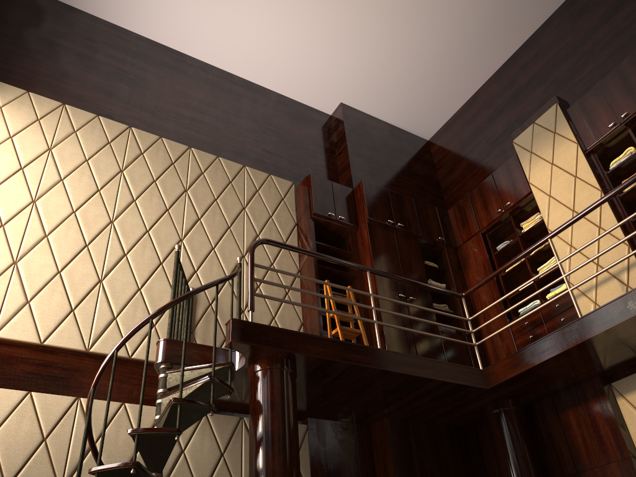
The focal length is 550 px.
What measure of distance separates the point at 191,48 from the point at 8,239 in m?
3.30

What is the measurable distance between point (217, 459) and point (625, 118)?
4.40m

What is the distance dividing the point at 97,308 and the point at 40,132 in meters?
1.72

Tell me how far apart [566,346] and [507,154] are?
3.13 meters

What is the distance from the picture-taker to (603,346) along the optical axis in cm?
383

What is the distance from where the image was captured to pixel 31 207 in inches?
171

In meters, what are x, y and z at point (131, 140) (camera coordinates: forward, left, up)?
(5.24, 1.77, 0.94)

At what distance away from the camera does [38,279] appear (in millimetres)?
4032

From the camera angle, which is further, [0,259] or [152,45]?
[152,45]

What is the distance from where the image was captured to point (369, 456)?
4.67 metres

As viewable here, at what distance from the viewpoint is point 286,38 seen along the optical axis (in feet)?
20.9

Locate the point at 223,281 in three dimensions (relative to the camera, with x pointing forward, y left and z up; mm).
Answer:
(3740, 639, -293)

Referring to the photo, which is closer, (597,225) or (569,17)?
(597,225)

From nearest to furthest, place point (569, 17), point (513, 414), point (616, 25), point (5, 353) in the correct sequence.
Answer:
point (5, 353)
point (513, 414)
point (616, 25)
point (569, 17)

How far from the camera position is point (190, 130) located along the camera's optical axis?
578cm

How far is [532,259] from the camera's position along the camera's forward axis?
18.0 ft

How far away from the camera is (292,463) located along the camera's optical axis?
3253 mm

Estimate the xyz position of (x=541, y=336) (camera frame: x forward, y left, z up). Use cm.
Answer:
(499, -202, -89)

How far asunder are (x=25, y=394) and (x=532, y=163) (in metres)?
4.84

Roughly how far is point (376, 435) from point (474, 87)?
4.63 m

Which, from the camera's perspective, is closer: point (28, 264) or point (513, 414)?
point (28, 264)

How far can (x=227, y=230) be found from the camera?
17.3 feet

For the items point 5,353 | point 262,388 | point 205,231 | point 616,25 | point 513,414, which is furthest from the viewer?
point 616,25
